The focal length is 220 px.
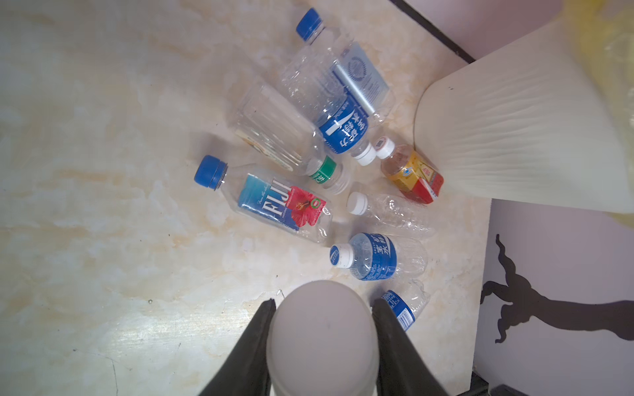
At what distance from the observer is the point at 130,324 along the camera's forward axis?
0.230 meters

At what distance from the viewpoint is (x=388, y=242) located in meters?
0.328

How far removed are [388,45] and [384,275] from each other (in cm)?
35.7

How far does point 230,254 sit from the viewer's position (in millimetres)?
274

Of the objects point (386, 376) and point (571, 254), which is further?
point (571, 254)

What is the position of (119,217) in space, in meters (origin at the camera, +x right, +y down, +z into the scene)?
(-0.204, 0.028, 0.224)

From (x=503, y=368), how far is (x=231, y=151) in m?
0.772

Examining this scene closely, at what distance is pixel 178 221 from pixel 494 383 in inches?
31.25

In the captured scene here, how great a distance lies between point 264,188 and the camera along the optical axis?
23.8 cm

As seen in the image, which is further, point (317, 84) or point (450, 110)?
point (450, 110)

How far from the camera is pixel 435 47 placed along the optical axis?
0.447 metres

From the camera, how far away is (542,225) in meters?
0.524

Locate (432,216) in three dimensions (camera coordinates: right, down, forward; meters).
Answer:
(0.229, 0.053, 0.453)

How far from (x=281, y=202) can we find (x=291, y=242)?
0.085 metres

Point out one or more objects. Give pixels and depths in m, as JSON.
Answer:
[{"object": "white ribbed bin", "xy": [514, 137], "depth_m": 0.281}]

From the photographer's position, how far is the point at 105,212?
0.219 meters

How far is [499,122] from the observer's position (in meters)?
0.292

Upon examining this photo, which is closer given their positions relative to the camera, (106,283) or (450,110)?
(106,283)
